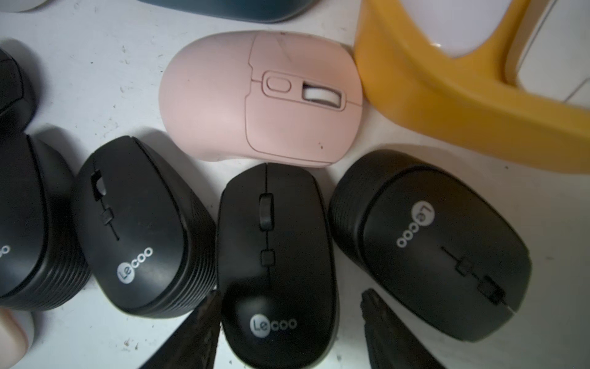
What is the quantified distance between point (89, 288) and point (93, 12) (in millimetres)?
163

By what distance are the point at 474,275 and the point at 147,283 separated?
0.14 m

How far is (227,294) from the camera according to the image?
0.09m

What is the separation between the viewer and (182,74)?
93 millimetres

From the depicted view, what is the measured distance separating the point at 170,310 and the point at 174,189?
0.06 m

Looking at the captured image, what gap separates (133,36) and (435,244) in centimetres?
19.8

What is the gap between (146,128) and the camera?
0.418 ft

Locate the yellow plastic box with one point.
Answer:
(447,105)

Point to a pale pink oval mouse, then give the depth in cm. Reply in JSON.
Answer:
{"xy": [262, 99], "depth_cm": 8.8}

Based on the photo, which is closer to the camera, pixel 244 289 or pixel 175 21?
pixel 244 289

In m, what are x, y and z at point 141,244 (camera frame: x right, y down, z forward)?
(-0.070, 0.027, 0.096)

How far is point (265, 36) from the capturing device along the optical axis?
3.67 inches

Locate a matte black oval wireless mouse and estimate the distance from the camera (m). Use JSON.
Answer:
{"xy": [274, 242], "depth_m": 0.095}

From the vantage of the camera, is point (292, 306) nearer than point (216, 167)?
Yes

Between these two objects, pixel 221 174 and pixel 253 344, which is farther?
pixel 221 174

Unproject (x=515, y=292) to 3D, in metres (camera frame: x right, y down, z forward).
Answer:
(0.099, 0.046, 0.092)

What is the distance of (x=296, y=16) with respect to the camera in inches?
4.70

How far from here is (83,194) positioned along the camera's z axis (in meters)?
0.11

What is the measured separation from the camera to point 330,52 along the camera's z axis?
3.76 inches

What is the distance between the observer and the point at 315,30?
0.389ft
